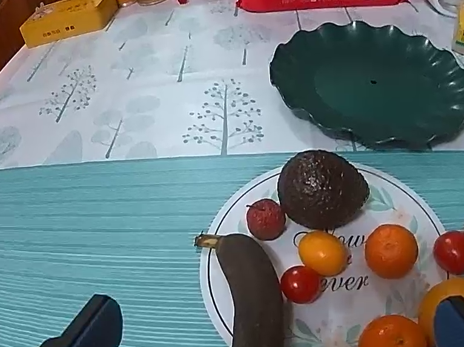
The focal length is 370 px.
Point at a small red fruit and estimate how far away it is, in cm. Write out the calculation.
Position in the image: (263, 216)
Endpoints: (265, 199), (265, 240)
Apparent size = 240 − 199 = 41 px
True size ≈ 3.2 cm
Distance from the camera = focal length × true size / apparent size = 370 × 3.2 / 41 = 28.9 cm
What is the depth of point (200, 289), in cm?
27.5
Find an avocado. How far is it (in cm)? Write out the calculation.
Position in the image: (324, 191)
Endpoints: (283, 166), (356, 214)
Apparent size = √((356 − 283)² + (214 − 166)²) = 87 px
True size ≈ 6.7 cm
Distance from the camera = focal length × true size / apparent size = 370 × 6.7 / 87 = 28.5 cm
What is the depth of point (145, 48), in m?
0.508
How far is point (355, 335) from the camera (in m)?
0.248
